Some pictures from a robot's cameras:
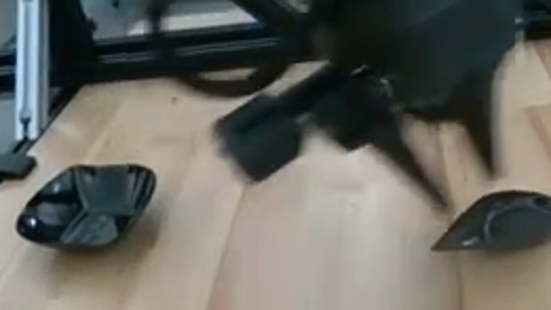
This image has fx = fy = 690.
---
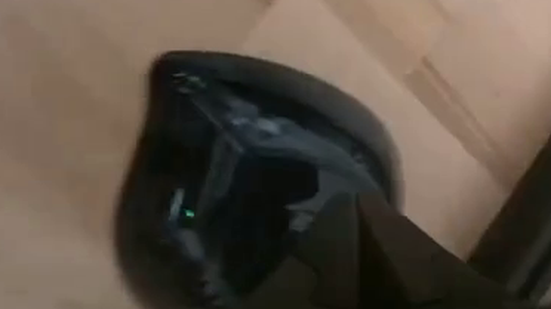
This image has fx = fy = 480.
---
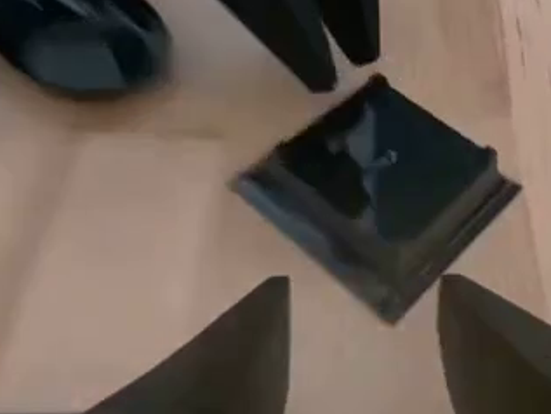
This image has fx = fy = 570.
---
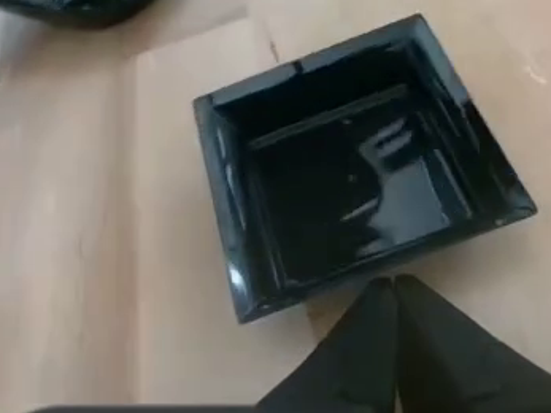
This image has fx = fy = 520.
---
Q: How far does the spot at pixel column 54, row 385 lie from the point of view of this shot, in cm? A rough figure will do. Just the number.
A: 13
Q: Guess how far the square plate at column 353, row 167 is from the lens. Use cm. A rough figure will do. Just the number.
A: 13
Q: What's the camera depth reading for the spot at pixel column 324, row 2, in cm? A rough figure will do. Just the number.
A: 16
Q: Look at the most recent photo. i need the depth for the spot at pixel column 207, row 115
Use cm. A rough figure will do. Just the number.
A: 13
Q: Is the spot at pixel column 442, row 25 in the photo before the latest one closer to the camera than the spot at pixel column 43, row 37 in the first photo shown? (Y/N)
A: Y
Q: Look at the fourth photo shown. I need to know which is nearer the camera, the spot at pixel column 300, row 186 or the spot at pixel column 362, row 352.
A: spot at pixel column 362, row 352
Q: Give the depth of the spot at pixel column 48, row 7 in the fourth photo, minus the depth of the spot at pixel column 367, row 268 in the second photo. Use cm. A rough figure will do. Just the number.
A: 10
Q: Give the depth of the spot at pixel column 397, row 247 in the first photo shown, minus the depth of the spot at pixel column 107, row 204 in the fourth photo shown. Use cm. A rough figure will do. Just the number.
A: 24
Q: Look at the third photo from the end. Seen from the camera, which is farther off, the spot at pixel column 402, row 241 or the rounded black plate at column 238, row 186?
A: rounded black plate at column 238, row 186
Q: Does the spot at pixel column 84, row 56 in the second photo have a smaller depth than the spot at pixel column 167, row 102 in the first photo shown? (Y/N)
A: Y
